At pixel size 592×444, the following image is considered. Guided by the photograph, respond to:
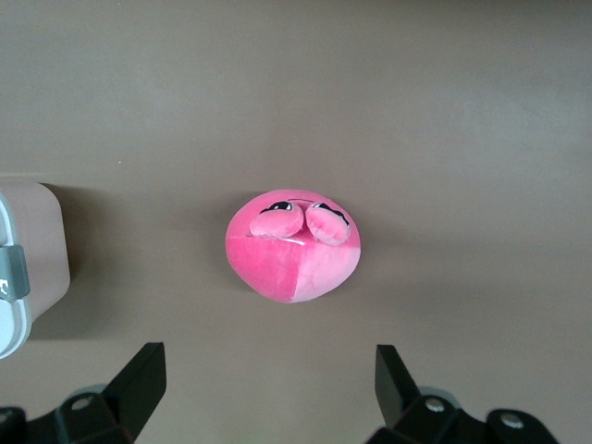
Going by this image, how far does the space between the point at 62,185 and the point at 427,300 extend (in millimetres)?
610

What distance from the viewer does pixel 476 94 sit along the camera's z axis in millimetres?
532

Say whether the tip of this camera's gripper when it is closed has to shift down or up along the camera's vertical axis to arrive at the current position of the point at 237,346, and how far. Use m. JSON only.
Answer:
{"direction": "down", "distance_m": 0.148}

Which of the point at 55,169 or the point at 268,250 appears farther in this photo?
the point at 55,169

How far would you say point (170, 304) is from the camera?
0.587 metres

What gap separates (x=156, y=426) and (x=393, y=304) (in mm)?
471

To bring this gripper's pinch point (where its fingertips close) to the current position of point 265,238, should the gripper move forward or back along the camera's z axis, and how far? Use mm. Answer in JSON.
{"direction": "forward", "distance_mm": 229}

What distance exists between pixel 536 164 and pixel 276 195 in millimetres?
414

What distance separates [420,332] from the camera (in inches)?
23.87

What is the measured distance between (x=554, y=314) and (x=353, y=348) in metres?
0.348

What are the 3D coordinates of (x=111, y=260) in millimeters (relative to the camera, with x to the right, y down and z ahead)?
(-300, 59, 571)

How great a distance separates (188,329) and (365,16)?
1.832ft

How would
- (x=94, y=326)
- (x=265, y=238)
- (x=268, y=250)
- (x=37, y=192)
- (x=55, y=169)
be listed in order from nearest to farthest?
1. (x=265, y=238)
2. (x=268, y=250)
3. (x=37, y=192)
4. (x=55, y=169)
5. (x=94, y=326)

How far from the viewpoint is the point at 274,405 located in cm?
62.8

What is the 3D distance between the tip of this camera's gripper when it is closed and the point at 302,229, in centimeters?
26.4

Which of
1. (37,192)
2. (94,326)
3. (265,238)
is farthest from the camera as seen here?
(94,326)

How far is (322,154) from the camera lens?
545 millimetres

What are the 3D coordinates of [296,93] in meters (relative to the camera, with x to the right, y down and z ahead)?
(-0.003, -0.191, 0.527)

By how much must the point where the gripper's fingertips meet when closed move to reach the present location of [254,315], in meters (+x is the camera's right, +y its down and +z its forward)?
(-0.061, 0.094, 0.431)

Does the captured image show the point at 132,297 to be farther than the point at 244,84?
Yes

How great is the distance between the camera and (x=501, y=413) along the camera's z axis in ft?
0.341

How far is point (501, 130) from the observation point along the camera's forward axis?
1.782ft

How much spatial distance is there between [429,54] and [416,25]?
0.044 m

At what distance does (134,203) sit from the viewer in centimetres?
55.4

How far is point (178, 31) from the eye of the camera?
507 millimetres

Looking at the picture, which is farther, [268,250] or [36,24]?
[36,24]

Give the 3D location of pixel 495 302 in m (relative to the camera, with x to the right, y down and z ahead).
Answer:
(0.332, 0.134, 0.599)
